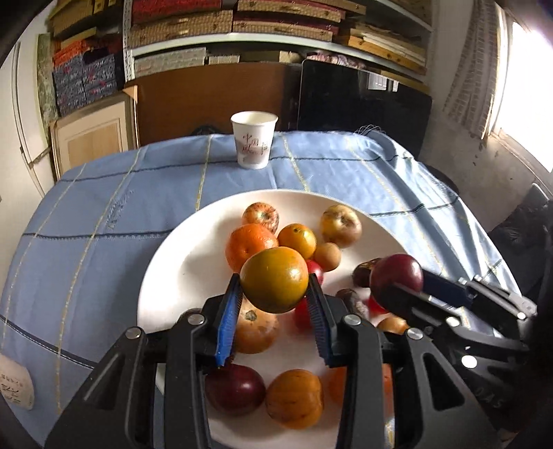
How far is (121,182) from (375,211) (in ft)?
1.398

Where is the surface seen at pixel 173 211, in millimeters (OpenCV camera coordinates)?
(-133, -21, 260)

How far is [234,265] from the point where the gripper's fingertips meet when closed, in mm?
55

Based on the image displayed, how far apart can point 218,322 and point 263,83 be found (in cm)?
114.6

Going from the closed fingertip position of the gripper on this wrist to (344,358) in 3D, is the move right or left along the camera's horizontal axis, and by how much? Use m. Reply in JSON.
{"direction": "right", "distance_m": 0.026}

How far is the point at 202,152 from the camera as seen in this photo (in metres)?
0.378

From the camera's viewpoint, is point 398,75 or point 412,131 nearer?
point 398,75

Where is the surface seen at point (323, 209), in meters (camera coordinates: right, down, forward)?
(0.059, -0.022, 0.244)

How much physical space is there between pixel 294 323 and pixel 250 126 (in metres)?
0.265

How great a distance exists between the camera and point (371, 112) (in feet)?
3.343

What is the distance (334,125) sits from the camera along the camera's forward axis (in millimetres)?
1051

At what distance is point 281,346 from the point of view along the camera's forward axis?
0.509 feet

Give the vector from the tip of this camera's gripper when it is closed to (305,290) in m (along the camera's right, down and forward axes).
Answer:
(0.017, -0.001, -0.020)

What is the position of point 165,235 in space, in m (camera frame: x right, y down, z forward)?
(-0.129, 0.009, 0.230)

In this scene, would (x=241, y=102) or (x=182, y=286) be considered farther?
(x=241, y=102)

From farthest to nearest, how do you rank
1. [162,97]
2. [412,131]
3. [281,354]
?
[412,131]
[162,97]
[281,354]

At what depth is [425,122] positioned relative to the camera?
1067 mm

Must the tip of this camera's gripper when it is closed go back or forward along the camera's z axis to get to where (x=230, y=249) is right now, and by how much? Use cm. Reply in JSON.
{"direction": "forward", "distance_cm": 4.4}

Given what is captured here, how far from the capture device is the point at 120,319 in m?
0.151

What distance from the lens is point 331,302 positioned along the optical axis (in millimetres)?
93

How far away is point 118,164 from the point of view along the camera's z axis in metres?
0.345

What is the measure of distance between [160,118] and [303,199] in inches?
41.43

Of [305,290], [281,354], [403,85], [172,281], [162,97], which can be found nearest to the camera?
[305,290]

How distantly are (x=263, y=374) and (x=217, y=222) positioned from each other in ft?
0.501

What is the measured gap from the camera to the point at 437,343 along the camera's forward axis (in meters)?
0.072

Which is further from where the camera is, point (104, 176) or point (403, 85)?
point (403, 85)

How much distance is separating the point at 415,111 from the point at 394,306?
1508mm
